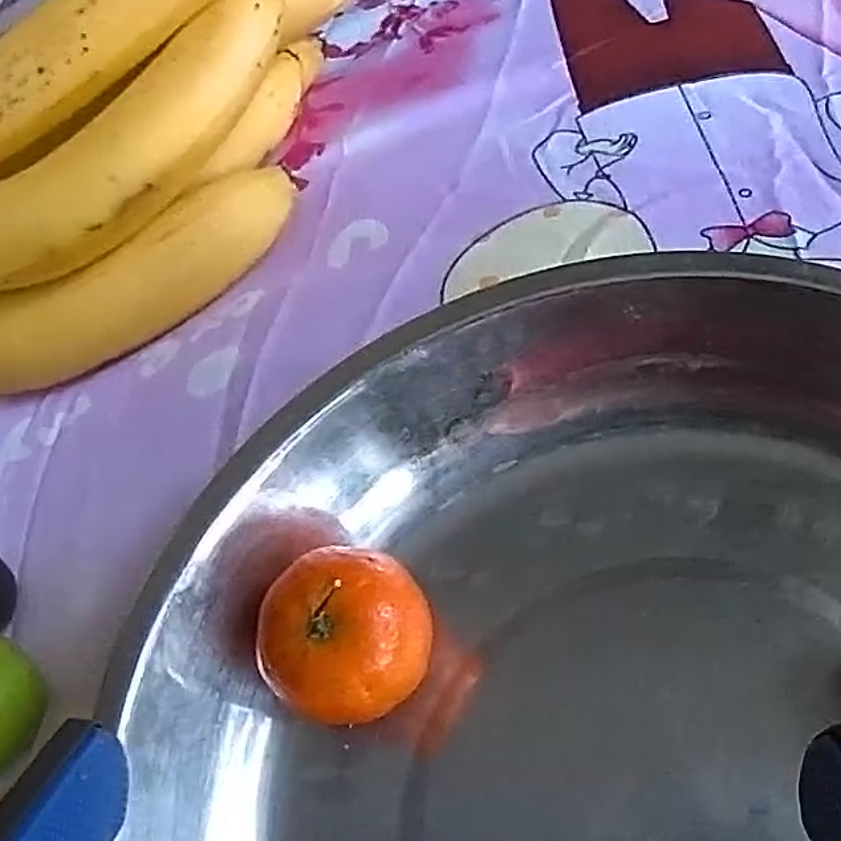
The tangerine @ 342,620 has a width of 36 millimetres.
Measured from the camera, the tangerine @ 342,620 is 159 millimetres away.
